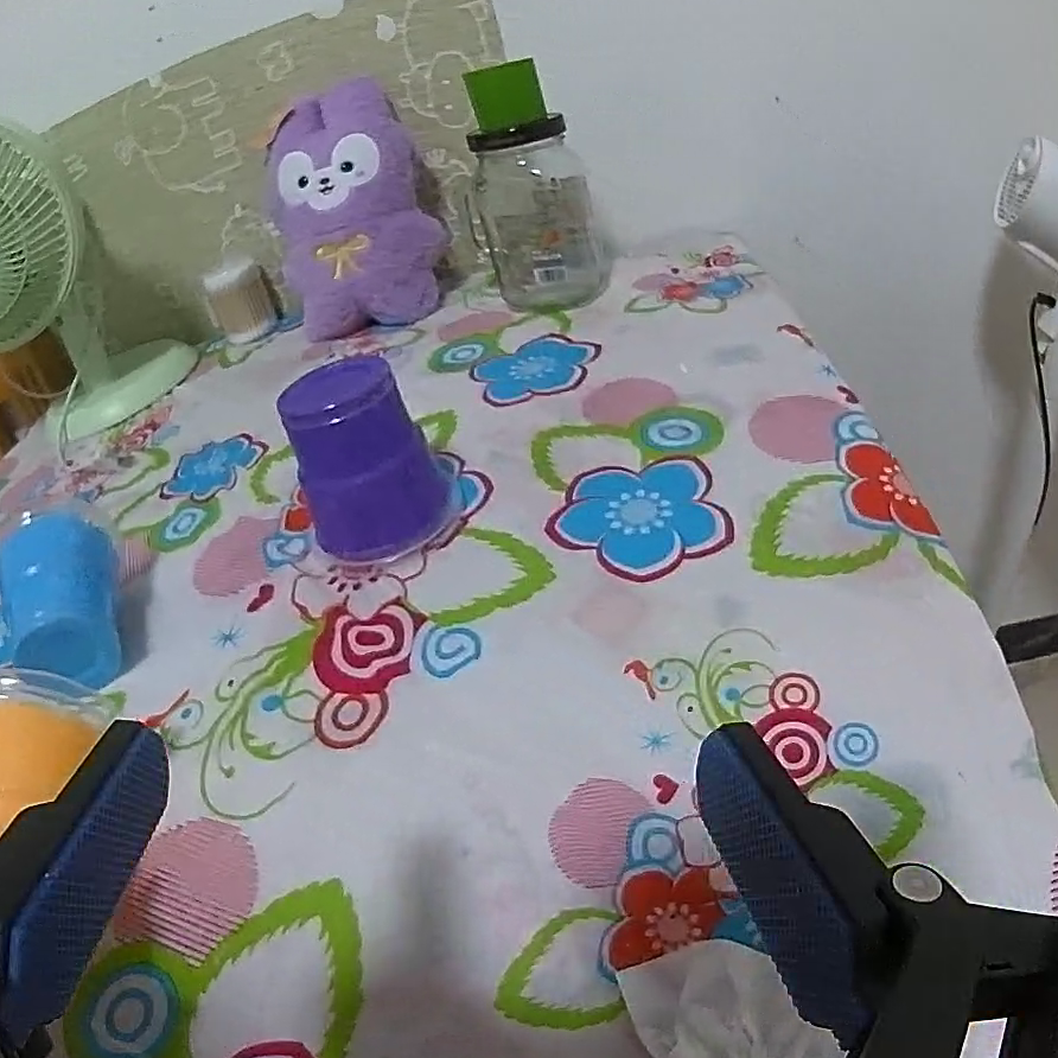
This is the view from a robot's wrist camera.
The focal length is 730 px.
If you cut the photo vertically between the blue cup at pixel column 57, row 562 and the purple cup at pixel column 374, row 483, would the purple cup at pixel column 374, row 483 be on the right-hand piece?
yes

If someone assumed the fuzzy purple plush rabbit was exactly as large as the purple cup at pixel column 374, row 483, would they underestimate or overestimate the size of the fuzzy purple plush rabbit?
underestimate

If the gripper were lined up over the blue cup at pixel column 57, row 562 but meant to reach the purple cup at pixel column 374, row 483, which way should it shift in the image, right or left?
right

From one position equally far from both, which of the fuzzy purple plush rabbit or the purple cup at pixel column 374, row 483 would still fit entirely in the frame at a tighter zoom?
the purple cup

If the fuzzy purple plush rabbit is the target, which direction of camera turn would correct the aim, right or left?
left

